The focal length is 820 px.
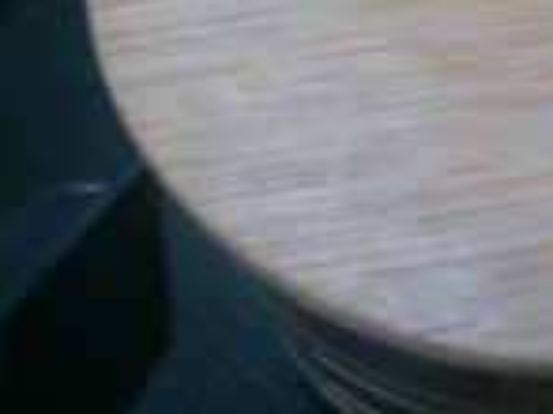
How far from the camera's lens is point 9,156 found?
15.6 cm

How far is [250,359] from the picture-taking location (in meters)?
0.130

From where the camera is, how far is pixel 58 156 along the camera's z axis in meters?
0.154

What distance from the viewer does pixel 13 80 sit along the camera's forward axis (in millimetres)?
163

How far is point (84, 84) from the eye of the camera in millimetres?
160
